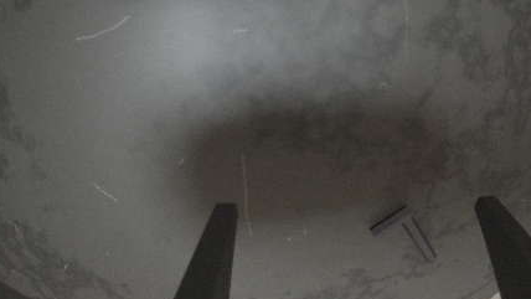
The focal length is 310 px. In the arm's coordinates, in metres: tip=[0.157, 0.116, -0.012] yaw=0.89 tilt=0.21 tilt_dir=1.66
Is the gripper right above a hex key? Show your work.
Hex key: at (411, 228)
Where the gripper would land: (344, 165)
Error right in the picture ≈ 0.035 m
Error up in the picture ≈ -0.036 m
Picture right, in the arm's axes = (cos(yaw), sin(yaw)) = (cos(0.89), sin(0.89)) = (0.629, 0.777)
Picture up, in the arm's axes = (-sin(yaw), cos(yaw)) = (-0.777, 0.629)
Move = error right × picture right + error up × picture up = 0.035 × (0.629, 0.777) + (-0.036) × (-0.777, 0.629) = (0.050, 0.005) m
Goal = tip + move = (0.157, 0.116) + (0.050, 0.005) = (0.207, 0.121) m
Distance to move = √(0.050² + 0.005²) = 0.050 m
Lined up (within 0.02 m)? 0.050 ≥ 0.02, so no
